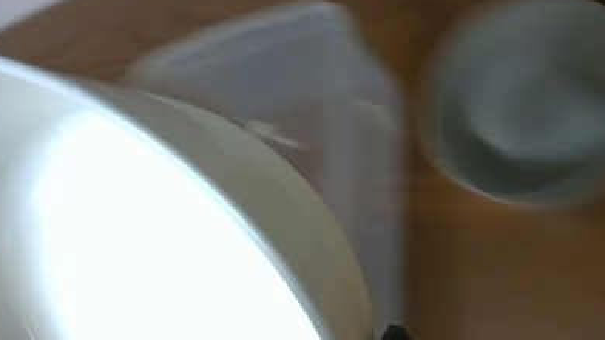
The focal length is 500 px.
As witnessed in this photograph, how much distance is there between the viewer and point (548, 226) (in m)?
0.27

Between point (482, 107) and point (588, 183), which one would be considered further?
point (482, 107)

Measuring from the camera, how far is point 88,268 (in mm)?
121

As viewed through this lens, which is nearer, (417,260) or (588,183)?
(588,183)

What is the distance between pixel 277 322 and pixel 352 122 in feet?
0.91

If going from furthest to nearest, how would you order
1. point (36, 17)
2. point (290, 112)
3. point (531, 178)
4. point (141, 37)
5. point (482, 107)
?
point (36, 17)
point (141, 37)
point (290, 112)
point (482, 107)
point (531, 178)

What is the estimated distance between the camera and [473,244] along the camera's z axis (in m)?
0.30

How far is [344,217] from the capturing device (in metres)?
0.36

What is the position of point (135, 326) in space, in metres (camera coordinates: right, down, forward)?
(-0.038, 0.036, 0.120)

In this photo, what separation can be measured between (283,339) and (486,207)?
0.732 ft

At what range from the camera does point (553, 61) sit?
0.30 metres

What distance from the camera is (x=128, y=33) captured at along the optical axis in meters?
0.60

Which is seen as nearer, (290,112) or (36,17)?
(290,112)

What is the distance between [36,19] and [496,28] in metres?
0.68

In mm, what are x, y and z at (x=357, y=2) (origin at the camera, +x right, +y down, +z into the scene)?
(46, -136, 407)

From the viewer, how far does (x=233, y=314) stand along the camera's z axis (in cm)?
11.2

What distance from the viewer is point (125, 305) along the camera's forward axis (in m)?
0.12

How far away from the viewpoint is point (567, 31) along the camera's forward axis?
0.30 meters

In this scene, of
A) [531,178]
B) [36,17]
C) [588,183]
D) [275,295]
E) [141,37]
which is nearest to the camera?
[275,295]

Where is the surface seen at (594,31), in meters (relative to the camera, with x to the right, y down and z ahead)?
(0.178, -0.084, 0.285)

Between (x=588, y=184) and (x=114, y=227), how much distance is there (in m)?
0.25

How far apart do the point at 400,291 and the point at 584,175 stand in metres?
0.13
